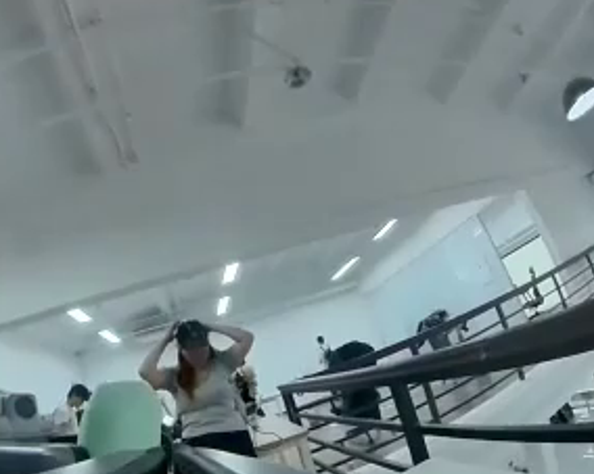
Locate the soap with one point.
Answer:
[120, 420]

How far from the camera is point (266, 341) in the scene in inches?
203.04

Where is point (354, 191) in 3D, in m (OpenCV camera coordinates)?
(0.616, -0.489, 3.592)

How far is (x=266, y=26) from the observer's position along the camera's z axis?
270.1 centimetres

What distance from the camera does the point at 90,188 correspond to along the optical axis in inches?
105.80

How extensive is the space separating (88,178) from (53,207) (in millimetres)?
476

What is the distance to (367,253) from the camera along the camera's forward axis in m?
6.179

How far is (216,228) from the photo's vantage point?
2920 millimetres

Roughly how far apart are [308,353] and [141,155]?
4071 millimetres

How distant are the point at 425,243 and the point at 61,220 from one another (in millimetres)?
5947

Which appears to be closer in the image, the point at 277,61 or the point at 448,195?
the point at 277,61

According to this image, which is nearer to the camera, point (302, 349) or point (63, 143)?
point (63, 143)

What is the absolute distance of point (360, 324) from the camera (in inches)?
225.81

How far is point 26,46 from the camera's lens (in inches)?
61.73

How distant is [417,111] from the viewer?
4.416 meters

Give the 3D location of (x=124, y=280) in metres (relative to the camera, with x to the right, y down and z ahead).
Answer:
(-1.473, 0.353, 2.439)

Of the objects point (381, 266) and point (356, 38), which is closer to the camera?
point (356, 38)

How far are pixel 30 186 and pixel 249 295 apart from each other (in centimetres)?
378.2
